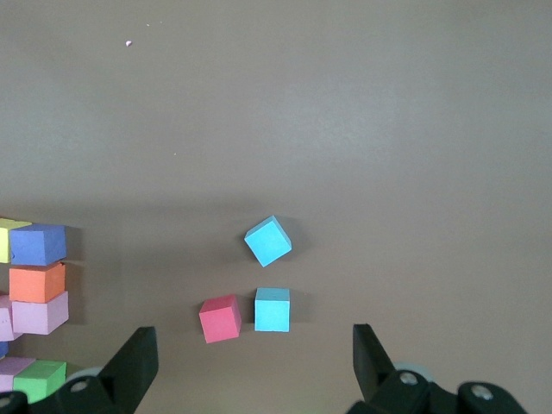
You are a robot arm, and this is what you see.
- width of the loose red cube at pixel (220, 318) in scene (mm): 70
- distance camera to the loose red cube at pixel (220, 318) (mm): 592
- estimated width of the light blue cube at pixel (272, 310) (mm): 63
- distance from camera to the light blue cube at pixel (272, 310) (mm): 592
